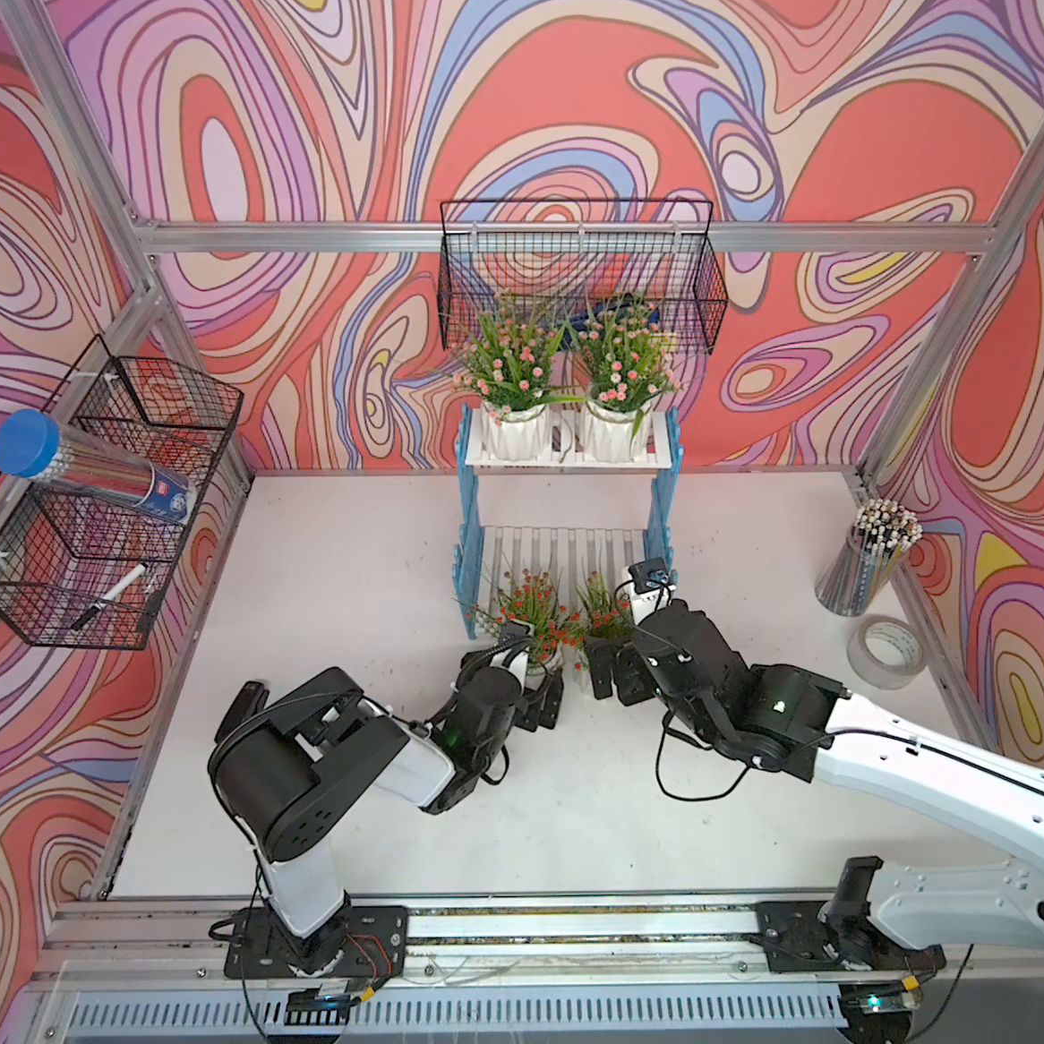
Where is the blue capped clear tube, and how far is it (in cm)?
(53, 451), 63.9 cm
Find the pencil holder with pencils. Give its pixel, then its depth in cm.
(882, 534), 90.2 cm
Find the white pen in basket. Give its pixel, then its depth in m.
(94, 610), 0.725 m
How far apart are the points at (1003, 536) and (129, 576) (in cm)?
114.1
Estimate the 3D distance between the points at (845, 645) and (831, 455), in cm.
42.6
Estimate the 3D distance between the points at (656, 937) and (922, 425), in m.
0.906
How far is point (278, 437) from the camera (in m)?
1.199
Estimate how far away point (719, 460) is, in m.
1.261
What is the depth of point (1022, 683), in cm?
88.9
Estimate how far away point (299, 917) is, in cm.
60.2
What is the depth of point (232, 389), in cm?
86.7
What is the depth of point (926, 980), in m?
0.718
